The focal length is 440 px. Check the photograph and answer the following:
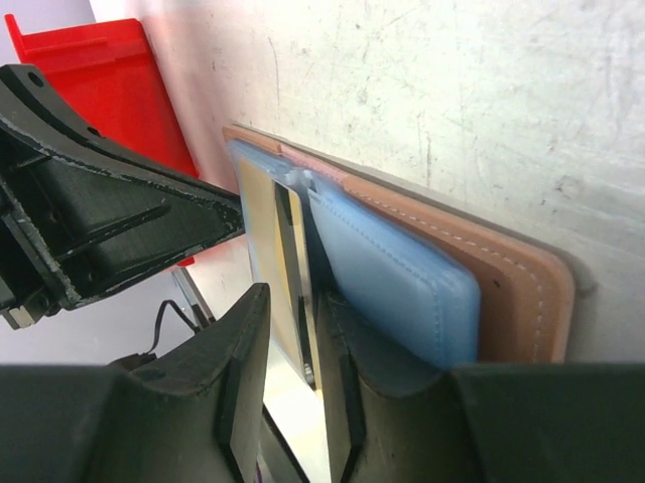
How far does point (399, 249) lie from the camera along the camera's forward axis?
0.301 feet

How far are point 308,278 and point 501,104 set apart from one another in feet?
0.292

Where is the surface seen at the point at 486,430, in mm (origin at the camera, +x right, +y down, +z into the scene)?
(11, 13, 31)

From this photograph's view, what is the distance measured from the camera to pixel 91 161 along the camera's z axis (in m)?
0.168

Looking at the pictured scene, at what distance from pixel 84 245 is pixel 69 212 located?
0.049 feet

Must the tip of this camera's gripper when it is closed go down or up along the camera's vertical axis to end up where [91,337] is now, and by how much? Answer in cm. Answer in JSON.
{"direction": "down", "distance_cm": 15.2}

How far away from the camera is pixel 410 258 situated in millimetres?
88

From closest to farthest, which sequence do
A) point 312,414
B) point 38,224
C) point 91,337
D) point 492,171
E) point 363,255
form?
point 492,171 < point 363,255 < point 38,224 < point 312,414 < point 91,337

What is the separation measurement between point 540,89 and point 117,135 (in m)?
0.276

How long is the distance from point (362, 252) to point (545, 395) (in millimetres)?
75

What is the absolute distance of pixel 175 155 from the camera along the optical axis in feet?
0.962

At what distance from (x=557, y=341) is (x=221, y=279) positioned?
0.316 metres

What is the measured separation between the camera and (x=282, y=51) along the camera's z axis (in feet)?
0.410

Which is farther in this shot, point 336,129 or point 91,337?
point 91,337

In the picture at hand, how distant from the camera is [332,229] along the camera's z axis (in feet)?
0.395

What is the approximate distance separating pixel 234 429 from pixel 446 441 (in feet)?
0.136

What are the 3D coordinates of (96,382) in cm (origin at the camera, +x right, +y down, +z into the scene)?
(-1.7, 1.1, 3.2)

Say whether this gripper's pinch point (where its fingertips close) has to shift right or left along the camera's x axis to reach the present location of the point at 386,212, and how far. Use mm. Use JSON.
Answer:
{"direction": "right", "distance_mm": 25}

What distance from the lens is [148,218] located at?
18.5 centimetres

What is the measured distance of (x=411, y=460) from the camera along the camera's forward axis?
4.2cm

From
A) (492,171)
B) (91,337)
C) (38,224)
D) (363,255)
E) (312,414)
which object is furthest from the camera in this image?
(91,337)

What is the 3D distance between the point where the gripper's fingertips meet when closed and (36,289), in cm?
11.2

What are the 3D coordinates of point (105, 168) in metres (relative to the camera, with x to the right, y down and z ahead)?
(-0.087, -0.029, 0.170)

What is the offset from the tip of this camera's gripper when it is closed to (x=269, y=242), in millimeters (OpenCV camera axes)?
(-10, -18, 16)

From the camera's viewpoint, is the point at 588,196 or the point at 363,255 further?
the point at 363,255

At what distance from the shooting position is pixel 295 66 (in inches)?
4.75
